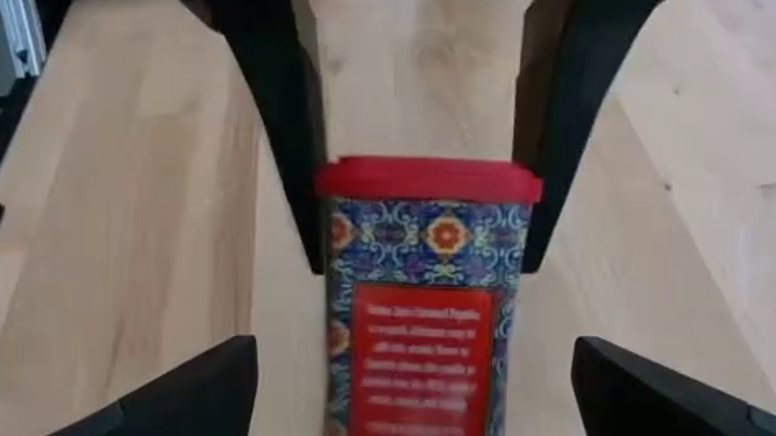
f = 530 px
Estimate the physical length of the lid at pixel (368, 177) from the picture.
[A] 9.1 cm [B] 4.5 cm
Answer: B
